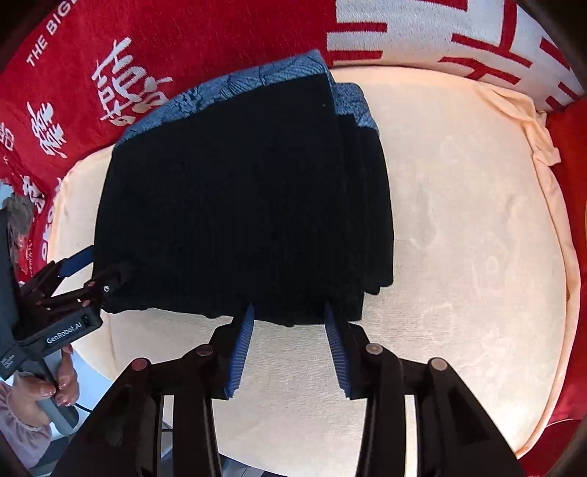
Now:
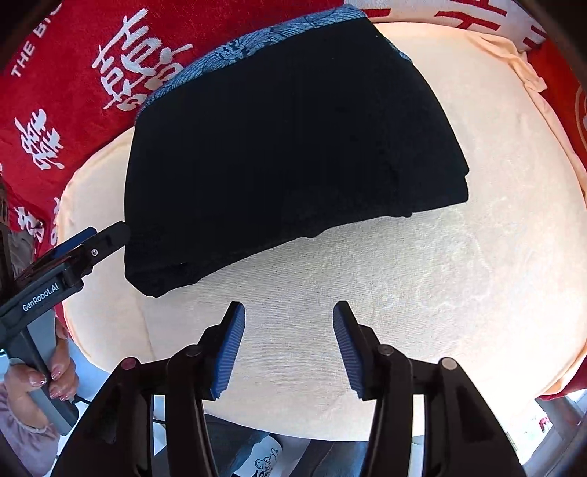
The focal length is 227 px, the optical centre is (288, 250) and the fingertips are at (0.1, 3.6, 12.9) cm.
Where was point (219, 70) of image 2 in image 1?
[176, 122]
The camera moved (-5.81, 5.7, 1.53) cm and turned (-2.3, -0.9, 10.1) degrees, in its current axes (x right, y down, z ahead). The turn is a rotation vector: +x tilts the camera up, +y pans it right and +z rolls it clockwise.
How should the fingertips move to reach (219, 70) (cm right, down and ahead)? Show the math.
Match in image 1: (176, 122)
Lens distortion: too large to triangulate
Depth ≈ 14.4 cm
Right of the camera ≈ -6.0 cm
Down from the camera ≈ -15.7 cm
From the fingertips = (right, down, depth) - fingertips = (-6.0, -15.7, 14.4) - (0.1, 3.6, 12.9) = (-6.1, -19.3, 1.5) cm
Between the fingers? no
